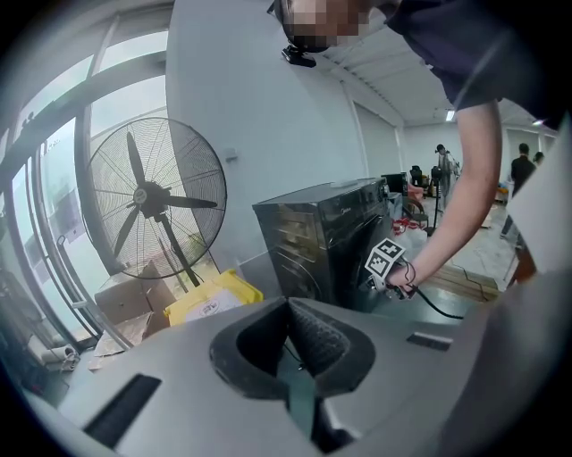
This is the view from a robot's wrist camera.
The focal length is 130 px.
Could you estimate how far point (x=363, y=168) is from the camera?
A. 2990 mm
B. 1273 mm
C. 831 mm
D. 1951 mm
D.
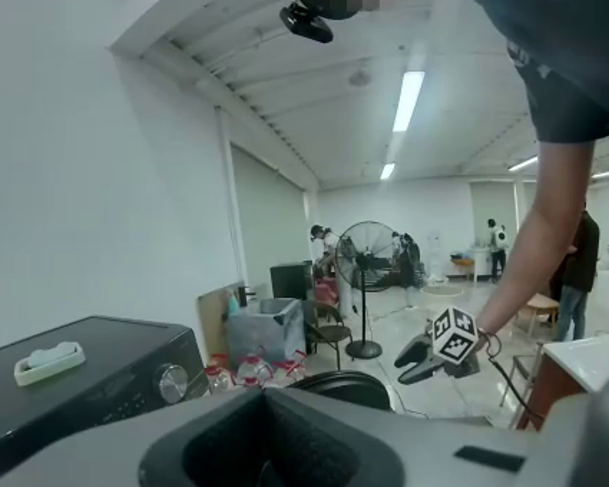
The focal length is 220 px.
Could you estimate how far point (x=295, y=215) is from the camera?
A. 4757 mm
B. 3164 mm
A.
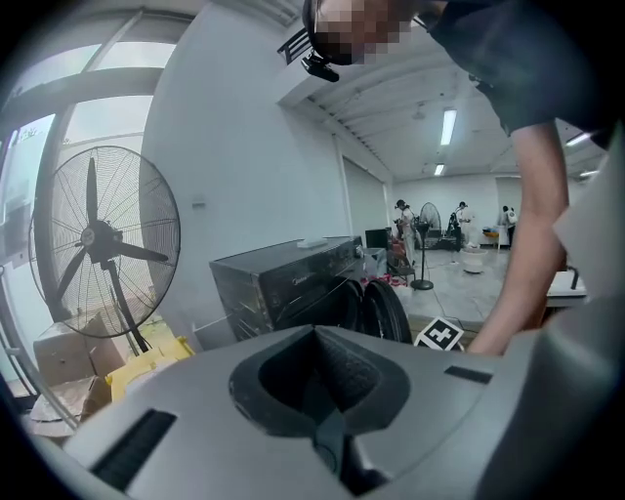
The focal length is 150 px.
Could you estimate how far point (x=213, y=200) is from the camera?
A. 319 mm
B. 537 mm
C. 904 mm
C.
